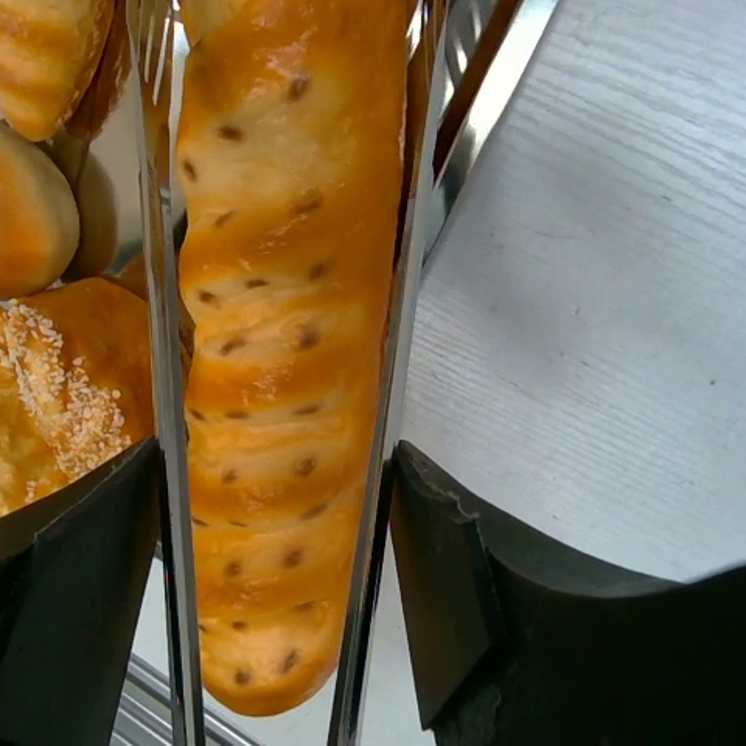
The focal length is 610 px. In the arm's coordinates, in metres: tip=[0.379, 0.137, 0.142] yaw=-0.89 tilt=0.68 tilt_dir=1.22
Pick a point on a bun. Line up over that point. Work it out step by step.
Bun: pixel (292, 109)
Going straight down, the gripper lands at: (381, 354)
Error right in the image ≈ -0.024 m
Error up in the image ≈ 0.084 m
Image right, in the arm's axes = (cos(yaw), sin(yaw)) = (cos(-0.89), sin(-0.89)) = (0.629, -0.777)
Image up, in the arm's axes = (-sin(yaw), cos(yaw)) = (0.777, 0.629)
Move = error right × image right + error up × image up = -0.024 × (0.629, -0.777) + 0.084 × (0.777, 0.629) = (0.050, 0.071) m
Target = tip + move = (0.379, 0.137) + (0.050, 0.071) = (0.429, 0.208) m
Length of the move = √(0.050² + 0.071²) = 0.087 m
Lined up to begin with (within 0.02 m)? 0.087 ≥ 0.02, so no
